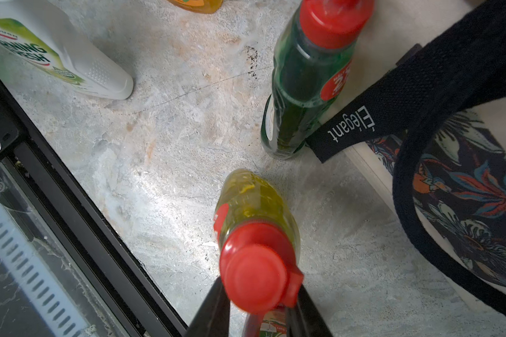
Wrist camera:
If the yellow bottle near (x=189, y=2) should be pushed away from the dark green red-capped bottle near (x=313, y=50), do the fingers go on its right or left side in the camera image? Right.
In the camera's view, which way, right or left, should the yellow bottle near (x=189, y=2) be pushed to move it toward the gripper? Right.
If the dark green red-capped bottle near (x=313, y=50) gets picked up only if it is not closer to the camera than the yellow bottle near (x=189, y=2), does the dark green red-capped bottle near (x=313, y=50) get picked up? No.
